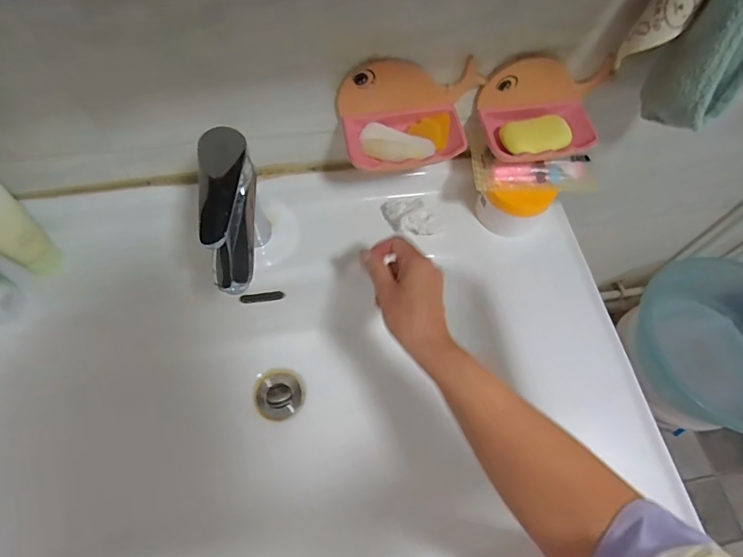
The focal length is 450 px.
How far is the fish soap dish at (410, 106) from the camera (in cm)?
46.0
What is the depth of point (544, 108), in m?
0.447
